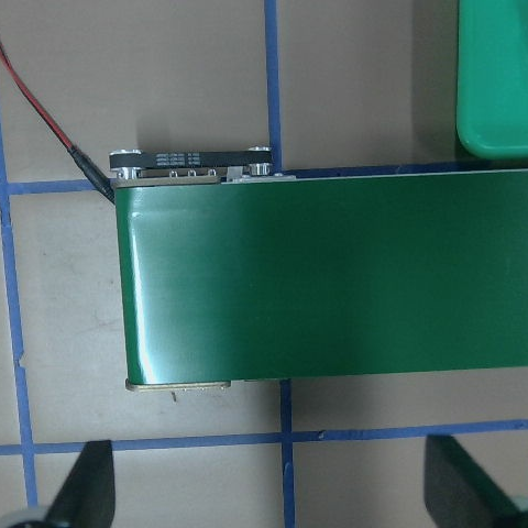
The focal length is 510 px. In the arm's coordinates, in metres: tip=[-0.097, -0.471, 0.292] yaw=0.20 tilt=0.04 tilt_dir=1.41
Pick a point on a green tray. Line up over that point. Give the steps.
Green tray: pixel (516, 77)
Where the gripper would land: (240, 320)
Error right in the picture: about 0.238 m
Error up in the picture: about 0.189 m
Picture right, in the arm's axes = (cos(yaw), sin(yaw)) = (cos(0.20), sin(0.20)) = (0.980, 0.199)
Picture up, in the arm's axes = (-sin(yaw), cos(yaw)) = (-0.199, 0.980)
Move = error right * picture right + error up * picture up = 0.238 * (0.980, 0.199) + 0.189 * (-0.199, 0.980) = (0.196, 0.233) m
Goal = tip + move = (-0.097, -0.471) + (0.196, 0.233) = (0.099, -0.238) m
Length of the move = sqrt(0.196^2 + 0.233^2) = 0.304 m
Lined up to begin with (within 0.02 m)? 0.304 >= 0.02, so no
